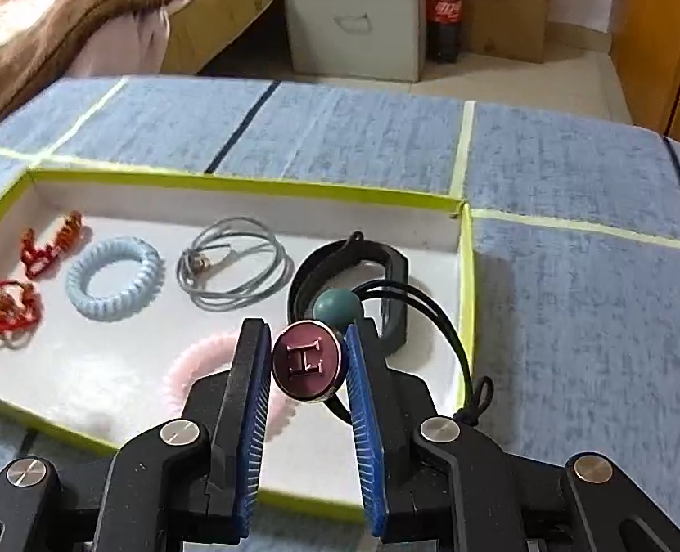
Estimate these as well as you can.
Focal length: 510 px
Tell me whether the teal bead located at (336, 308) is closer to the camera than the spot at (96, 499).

No

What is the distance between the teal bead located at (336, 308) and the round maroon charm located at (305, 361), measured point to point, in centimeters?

I'd say 2.0 centimeters.

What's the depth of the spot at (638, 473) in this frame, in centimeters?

Roughly 17.0 centimeters from the viewpoint.

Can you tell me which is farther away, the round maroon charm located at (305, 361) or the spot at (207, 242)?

The spot at (207, 242), by depth.

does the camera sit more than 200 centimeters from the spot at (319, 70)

No

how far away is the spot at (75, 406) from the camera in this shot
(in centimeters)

Roughly 20.5 centimeters from the viewpoint.

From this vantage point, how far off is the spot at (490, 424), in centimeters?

Somewhere near 19.5 centimeters.

